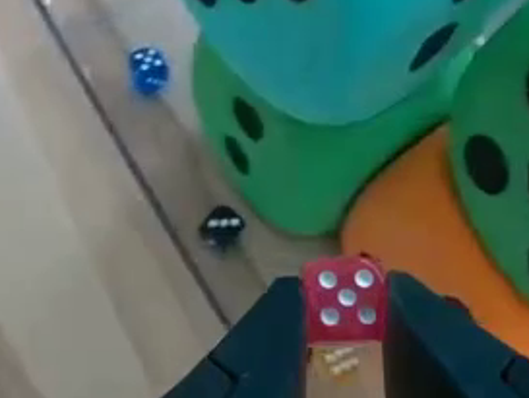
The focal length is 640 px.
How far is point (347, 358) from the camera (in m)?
0.248
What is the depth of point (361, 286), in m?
0.106
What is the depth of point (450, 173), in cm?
19.2
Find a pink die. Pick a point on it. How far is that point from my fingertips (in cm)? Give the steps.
Where the fingertips would meet: pixel (354, 315), depth ≈ 10.9 cm
Pink die: pixel (343, 278), depth ≈ 10.6 cm
Forward = object depth - fingertip depth = 10.6 - 10.9 = -0.3 cm
Right of the fingertips ≈ -0.2 cm
Down from the fingertips ≈ -0.7 cm
Distance = sqrt(forward^2 + right^2 + down^2) = sqrt((-0.3)^2 + (-0.2)^2 + (-0.7)^2) = 0.8 cm
